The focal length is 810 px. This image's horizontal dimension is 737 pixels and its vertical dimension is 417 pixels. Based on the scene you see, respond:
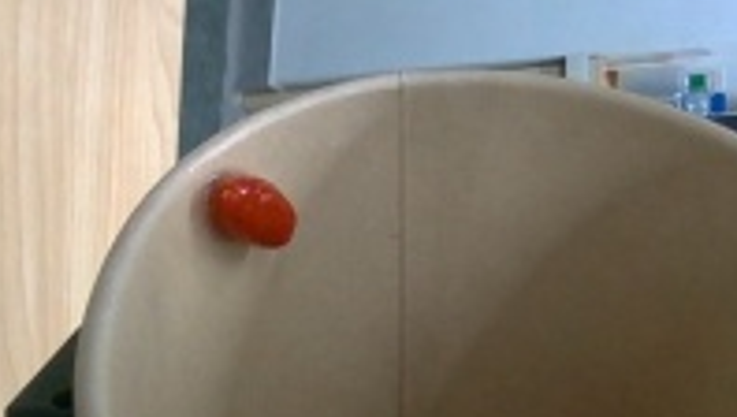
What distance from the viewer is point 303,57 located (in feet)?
5.306

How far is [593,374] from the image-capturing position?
122 millimetres

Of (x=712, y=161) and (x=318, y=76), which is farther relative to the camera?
(x=318, y=76)

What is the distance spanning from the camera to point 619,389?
0.118 metres

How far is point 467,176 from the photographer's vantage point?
0.368 ft

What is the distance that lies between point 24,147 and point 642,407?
33.4 centimetres

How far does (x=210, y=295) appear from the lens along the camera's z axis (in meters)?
0.091

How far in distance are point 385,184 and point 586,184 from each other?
1.07 inches

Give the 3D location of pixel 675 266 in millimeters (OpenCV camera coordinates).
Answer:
(40, 7, 103)

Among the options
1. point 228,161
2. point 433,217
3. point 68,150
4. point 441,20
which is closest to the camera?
point 228,161

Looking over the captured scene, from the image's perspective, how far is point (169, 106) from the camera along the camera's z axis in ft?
1.579

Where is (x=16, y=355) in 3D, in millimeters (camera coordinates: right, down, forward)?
(-159, 67, 369)

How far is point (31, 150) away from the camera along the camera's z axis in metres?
0.383

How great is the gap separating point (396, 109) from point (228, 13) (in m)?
1.608

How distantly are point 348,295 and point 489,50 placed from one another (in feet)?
4.661

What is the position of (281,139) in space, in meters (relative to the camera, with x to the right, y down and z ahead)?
(-0.010, -0.008, 0.095)

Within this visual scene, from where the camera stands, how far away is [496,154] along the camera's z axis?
0.110 m

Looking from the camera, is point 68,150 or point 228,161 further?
point 68,150

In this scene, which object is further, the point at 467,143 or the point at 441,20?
the point at 441,20

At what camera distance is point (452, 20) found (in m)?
1.515

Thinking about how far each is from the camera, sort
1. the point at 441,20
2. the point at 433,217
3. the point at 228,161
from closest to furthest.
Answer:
the point at 228,161 → the point at 433,217 → the point at 441,20

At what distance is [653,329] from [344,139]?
0.163ft

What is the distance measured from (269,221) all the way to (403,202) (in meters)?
0.025
